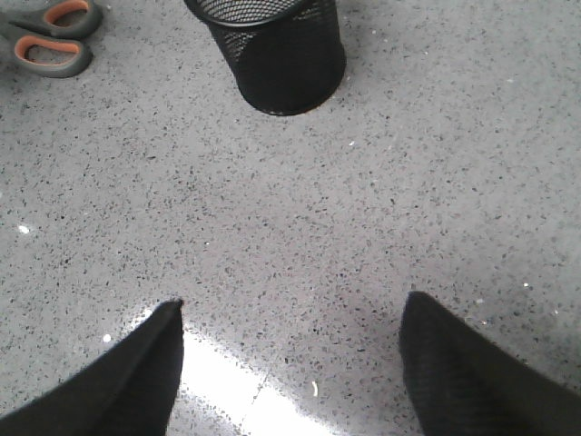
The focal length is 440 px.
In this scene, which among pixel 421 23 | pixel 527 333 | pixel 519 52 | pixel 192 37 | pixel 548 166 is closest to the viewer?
pixel 527 333

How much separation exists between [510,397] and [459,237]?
21.3 cm

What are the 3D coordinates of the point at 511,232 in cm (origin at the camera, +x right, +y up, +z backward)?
(12.9, -1.4, -26.6)

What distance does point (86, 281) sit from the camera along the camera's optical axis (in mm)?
308

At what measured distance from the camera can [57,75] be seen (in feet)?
1.224

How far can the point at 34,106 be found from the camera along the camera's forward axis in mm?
370

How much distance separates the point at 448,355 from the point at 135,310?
0.251m

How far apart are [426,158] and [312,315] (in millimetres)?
125

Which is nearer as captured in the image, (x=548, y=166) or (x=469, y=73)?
(x=548, y=166)

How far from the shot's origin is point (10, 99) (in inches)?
14.88

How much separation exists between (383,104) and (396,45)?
49mm

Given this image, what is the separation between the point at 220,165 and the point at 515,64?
0.696ft

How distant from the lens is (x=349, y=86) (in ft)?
1.047

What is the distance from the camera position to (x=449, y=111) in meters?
0.299

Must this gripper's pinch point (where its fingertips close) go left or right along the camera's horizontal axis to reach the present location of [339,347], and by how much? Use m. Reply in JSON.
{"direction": "right", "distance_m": 0.026}

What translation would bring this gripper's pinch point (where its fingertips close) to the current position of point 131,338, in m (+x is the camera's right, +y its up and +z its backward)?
(-0.034, 0.005, 0.025)

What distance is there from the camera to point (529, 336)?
9.69 inches

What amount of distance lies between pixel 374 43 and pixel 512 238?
168mm

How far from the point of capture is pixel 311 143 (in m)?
0.310

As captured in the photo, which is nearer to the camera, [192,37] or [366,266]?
[366,266]

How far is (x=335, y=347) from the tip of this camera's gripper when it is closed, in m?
0.156

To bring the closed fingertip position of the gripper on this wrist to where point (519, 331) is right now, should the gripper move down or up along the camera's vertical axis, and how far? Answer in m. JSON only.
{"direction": "down", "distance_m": 0.036}

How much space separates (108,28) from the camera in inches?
15.12

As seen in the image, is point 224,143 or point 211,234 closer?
point 211,234

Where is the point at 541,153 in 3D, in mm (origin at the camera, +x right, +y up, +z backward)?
(153, 34, -278)

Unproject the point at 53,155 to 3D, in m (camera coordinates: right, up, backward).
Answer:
(-0.187, 0.041, -0.349)

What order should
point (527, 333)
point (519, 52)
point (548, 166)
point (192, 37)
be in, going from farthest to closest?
point (192, 37) → point (519, 52) → point (548, 166) → point (527, 333)
